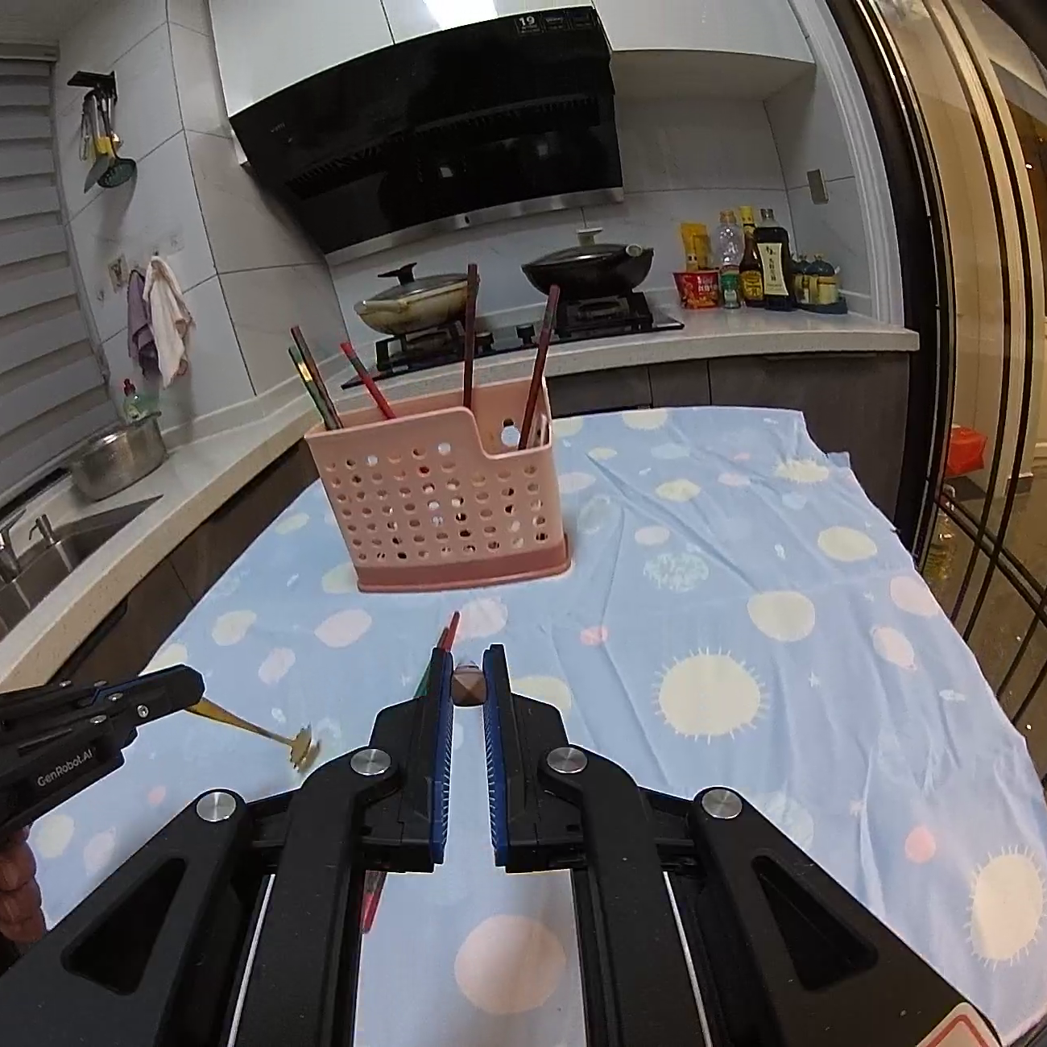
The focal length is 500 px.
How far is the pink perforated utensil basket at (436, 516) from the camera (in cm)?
39.9
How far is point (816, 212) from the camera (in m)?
0.882
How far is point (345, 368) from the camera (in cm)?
141.8
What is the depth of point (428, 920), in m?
0.180
